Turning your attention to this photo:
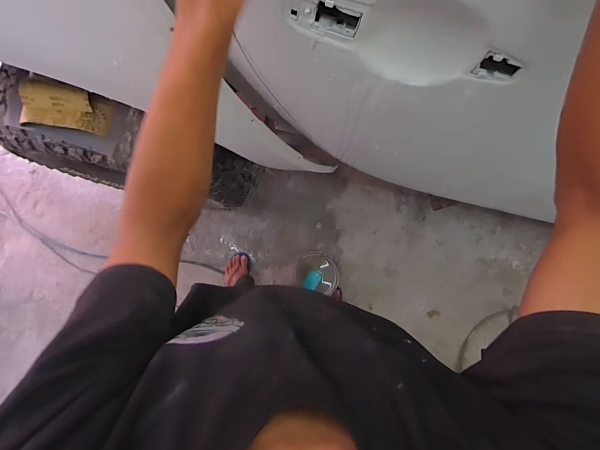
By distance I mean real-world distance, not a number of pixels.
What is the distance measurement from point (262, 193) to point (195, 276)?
0.52 metres

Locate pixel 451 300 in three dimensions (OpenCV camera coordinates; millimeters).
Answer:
(771, 386, 1647)

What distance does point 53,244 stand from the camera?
1.69 meters

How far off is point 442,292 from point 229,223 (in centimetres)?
114.5

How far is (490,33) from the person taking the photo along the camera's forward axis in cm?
31.0

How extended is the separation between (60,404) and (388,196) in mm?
1578

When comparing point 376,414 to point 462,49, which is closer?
point 376,414

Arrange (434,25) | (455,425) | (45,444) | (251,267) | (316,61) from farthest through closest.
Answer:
1. (251,267)
2. (316,61)
3. (434,25)
4. (455,425)
5. (45,444)

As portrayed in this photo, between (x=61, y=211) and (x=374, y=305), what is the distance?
170.5 cm

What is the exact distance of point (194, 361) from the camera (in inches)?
9.39

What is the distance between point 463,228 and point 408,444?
5.444 feet

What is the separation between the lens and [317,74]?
0.41 metres

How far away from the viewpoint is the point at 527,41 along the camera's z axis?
308mm

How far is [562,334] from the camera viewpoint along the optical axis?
220mm

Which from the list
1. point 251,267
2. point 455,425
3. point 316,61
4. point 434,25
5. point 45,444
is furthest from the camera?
point 251,267

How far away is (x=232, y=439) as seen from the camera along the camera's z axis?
0.637 ft

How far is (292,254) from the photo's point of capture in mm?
1620

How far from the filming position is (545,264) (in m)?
0.26

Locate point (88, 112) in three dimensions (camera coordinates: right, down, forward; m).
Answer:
(-0.484, -0.258, 0.740)

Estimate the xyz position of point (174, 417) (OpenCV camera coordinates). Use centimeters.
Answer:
(-7.9, 12.1, 20.3)

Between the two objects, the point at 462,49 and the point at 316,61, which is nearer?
the point at 462,49

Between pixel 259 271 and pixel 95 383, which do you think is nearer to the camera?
pixel 95 383

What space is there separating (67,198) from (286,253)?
3.910 feet
